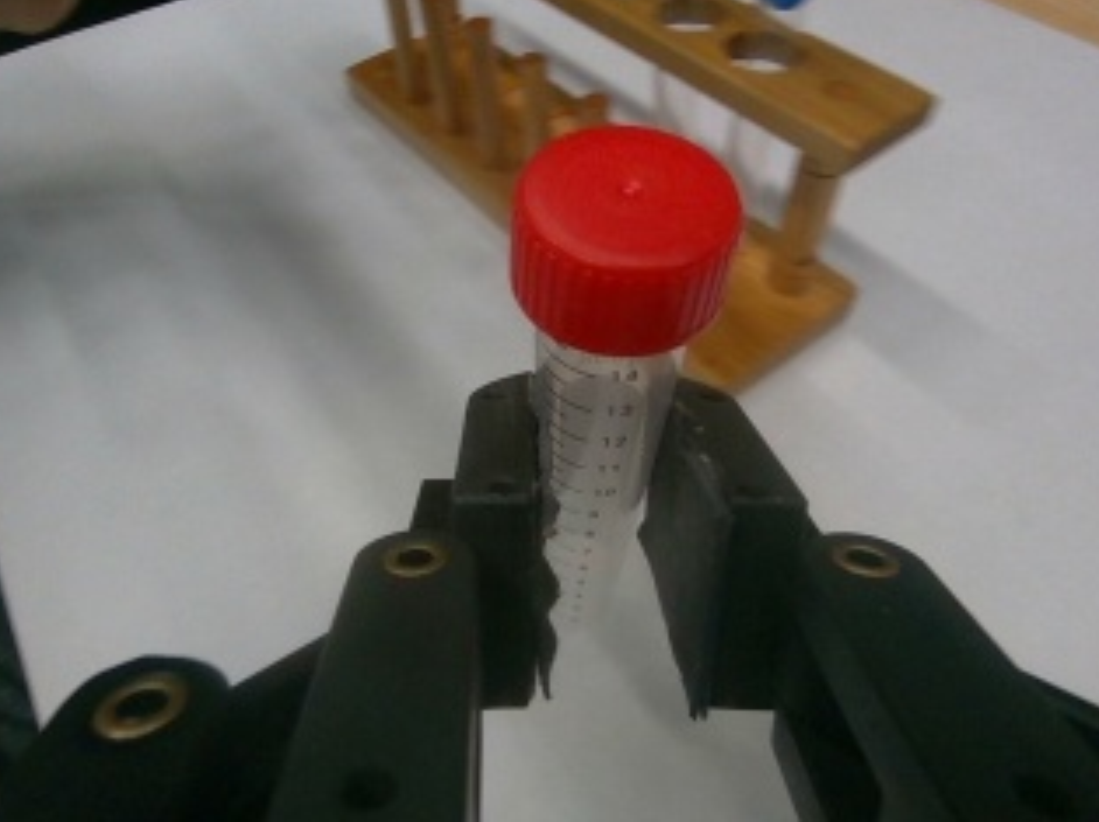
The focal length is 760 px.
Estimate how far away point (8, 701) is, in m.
0.248
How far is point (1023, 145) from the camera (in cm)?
31.9
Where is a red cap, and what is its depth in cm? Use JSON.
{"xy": [628, 218], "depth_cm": 5.4}
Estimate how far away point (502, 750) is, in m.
0.188
